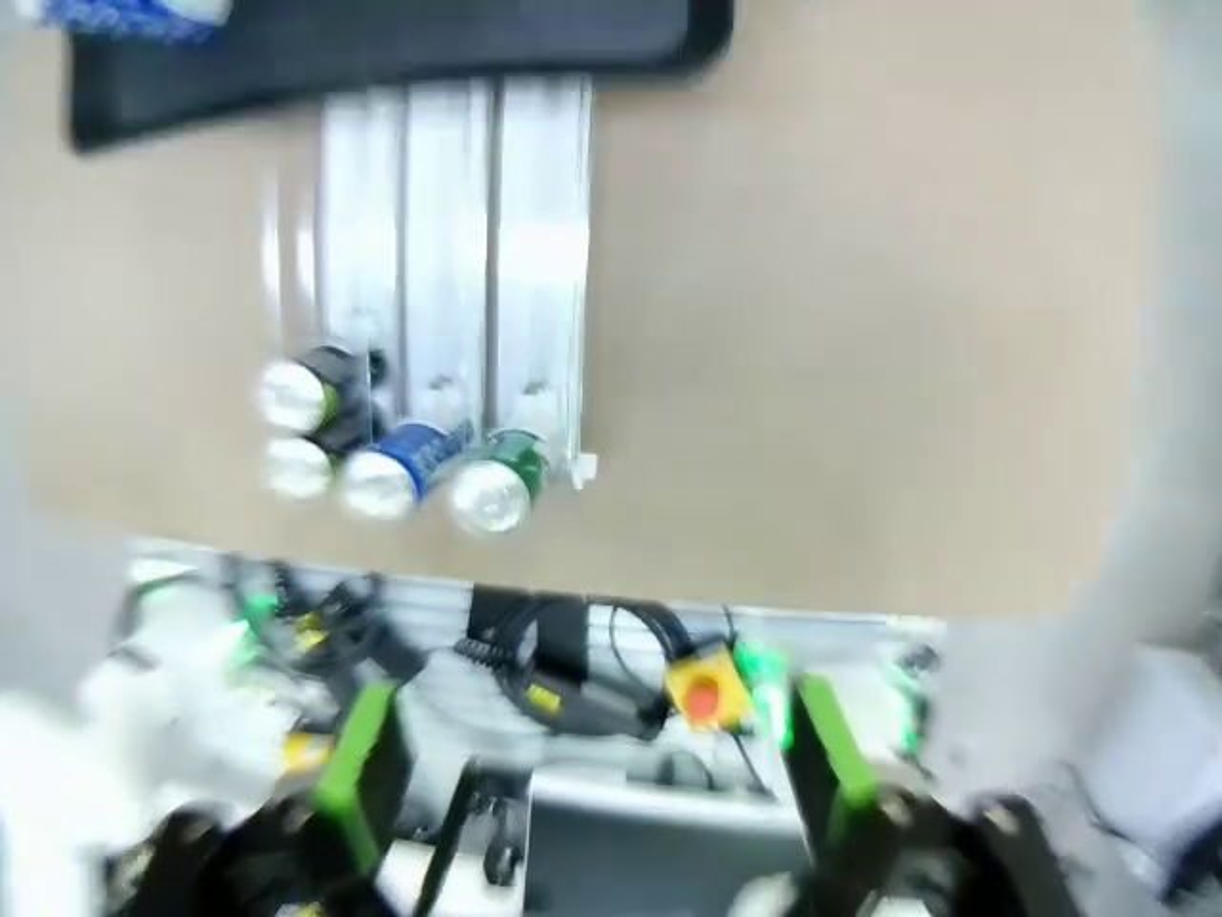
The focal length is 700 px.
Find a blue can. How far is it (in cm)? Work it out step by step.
Position in the image: (392, 476)
Edges: (380, 439), (433, 486)
Span in pixels = √((433 - 380)² + (486 - 439)²) = 71 px
Real span ≈ 4.7 cm
Distance = focal length × real span / span in pixels = 700 × 4.7 / 71 = 46.3 cm
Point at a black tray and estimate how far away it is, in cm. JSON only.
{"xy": [277, 52], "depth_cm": 44.2}
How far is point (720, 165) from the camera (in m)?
0.47
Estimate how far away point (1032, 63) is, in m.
0.41
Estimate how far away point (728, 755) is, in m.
0.82
